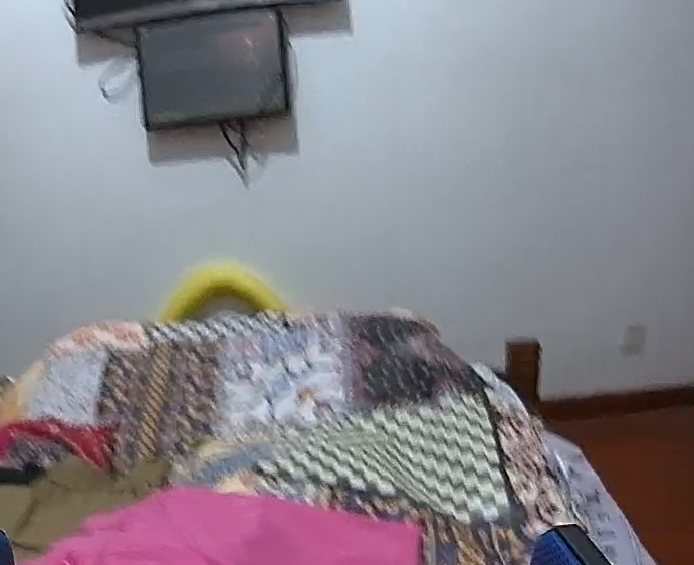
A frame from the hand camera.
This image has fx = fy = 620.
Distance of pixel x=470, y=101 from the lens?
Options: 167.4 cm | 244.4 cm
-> 167.4 cm
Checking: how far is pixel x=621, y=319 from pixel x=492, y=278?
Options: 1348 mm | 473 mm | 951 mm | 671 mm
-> 473 mm
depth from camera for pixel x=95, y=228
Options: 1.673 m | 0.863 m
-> 1.673 m
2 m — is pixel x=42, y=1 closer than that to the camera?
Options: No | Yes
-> Yes
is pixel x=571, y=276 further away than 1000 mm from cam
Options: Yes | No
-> Yes
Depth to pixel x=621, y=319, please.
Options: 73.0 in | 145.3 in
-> 73.0 in
